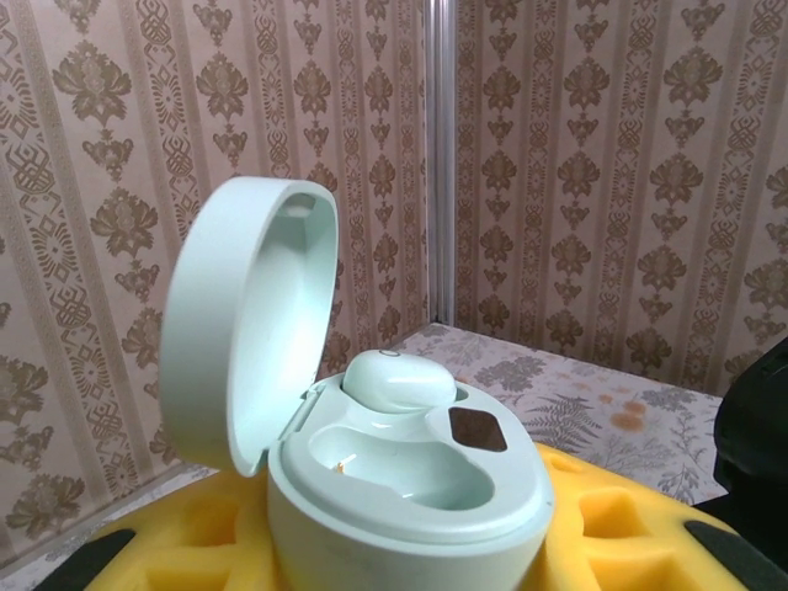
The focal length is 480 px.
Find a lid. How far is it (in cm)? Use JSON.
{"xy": [212, 368], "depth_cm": 6.2}
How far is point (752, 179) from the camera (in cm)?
62.9
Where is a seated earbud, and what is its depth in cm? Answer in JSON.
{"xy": [387, 381], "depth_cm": 9.3}
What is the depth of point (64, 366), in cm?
48.8
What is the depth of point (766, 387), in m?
0.183
